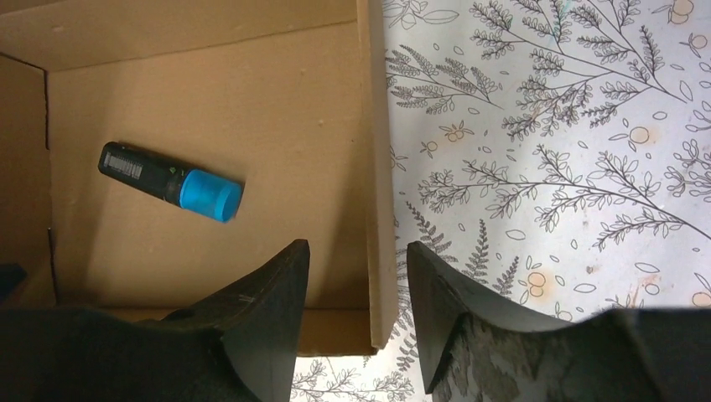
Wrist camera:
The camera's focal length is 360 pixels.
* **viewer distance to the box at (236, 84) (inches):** 9.3
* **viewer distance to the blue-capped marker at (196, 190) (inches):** 8.7
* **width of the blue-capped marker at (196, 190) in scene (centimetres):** 2.6
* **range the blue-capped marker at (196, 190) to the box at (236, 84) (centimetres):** 7.5
